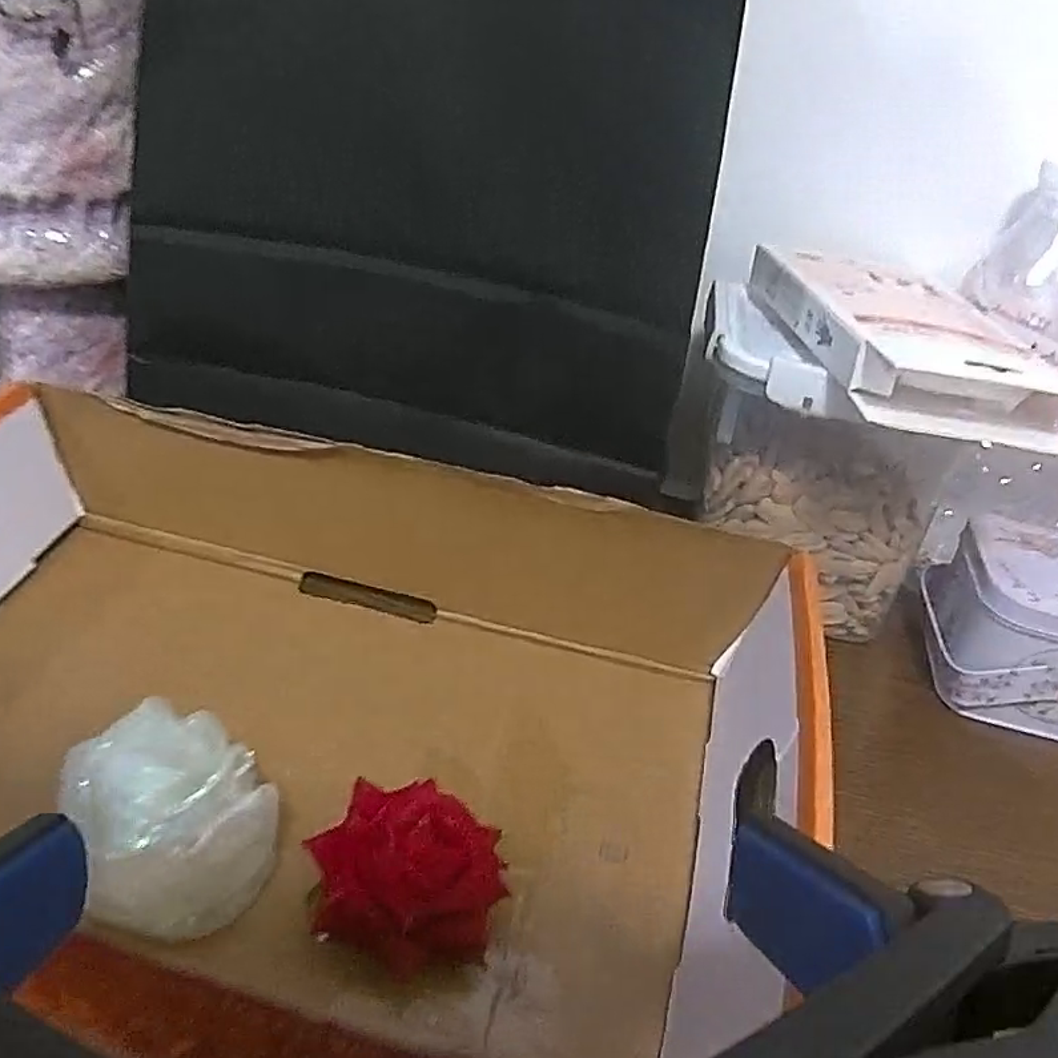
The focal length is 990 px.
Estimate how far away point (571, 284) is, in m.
0.366
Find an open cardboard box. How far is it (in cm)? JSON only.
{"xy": [410, 551], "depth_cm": 39.0}
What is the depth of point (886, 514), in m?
0.378
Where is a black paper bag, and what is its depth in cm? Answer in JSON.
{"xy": [437, 139], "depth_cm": 35.4}
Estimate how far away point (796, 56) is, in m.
0.382
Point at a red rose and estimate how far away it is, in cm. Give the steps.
Pixel: (410, 877)
Edge pixels: (323, 830), (492, 922)
Apparent size = √((492 - 323)² + (922 - 830)²) = 192 px
Real size ≈ 5.4 cm
Depth = focal length · real size / apparent size = 990 · 5.4 / 192 = 27.8 cm
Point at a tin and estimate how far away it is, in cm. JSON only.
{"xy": [1049, 651], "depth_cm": 34.9}
